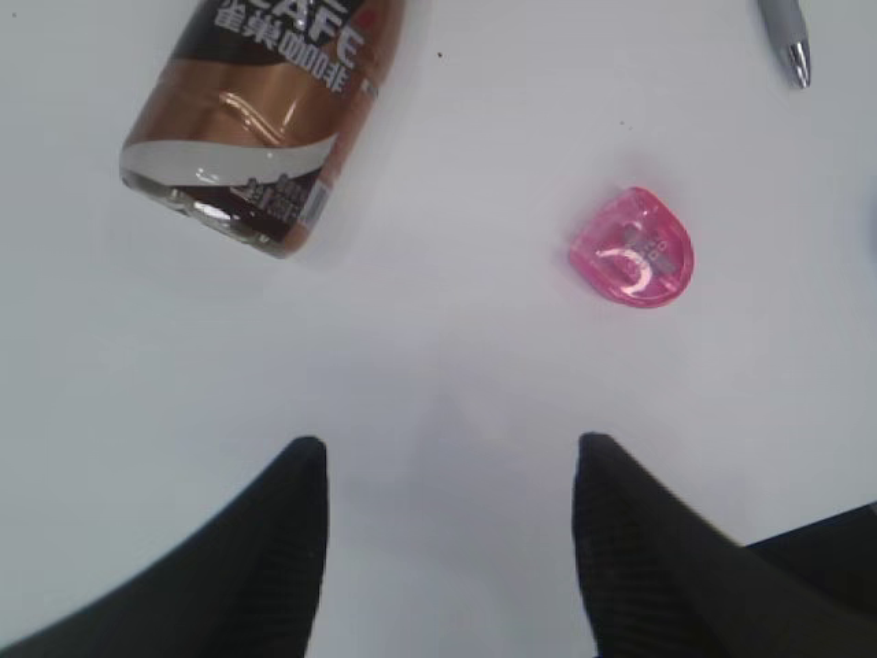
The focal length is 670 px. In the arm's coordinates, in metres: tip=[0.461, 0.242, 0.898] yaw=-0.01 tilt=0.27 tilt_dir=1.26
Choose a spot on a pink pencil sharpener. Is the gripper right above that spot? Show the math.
Pink pencil sharpener: pixel (635, 252)
Spot straight below the gripper: (418, 353)
Gap right in the picture ~ 0.077 m
Gap up in the picture ~ 0.039 m
Picture right, in the arm's axes = (cos(yaw), sin(yaw)) = (cos(-0.01), sin(-0.01)) = (1.000, -0.010)
Picture up, in the arm's axes = (-sin(yaw), cos(yaw)) = (0.010, 1.000)
Move = gap right * picture right + gap up * picture up = 0.077 * (1.000, -0.010) + 0.039 * (0.010, 1.000) = (0.077, 0.038) m
Goal = tip + move = (0.461, 0.242) + (0.077, 0.038) = (0.538, 0.280) m
Distance to move = sqrt(0.077**2 + 0.038**2) = 0.086 m
Lined up (within 0.02 m)? 0.086 >= 0.02, so no
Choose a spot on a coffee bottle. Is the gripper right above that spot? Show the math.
Coffee bottle: pixel (241, 137)
Spot straight below the gripper: (418, 353)
Gap right in the picture ~ -0.050 m
Gap up in the picture ~ 0.070 m
Picture right, in the arm's axes = (cos(yaw), sin(yaw)) = (cos(-0.01), sin(-0.01)) = (1.000, -0.010)
Picture up, in the arm's axes = (-sin(yaw), cos(yaw)) = (0.010, 1.000)
Move = gap right * picture right + gap up * picture up = -0.050 * (1.000, -0.010) + 0.070 * (0.010, 1.000) = (-0.049, 0.071) m
Goal = tip + move = (0.461, 0.242) + (-0.049, 0.071) = (0.412, 0.313) m
Distance to move = sqrt((-0.049)**2 + 0.071**2) = 0.086 m
Lined up (within 0.02 m)? 0.086 >= 0.02, so no
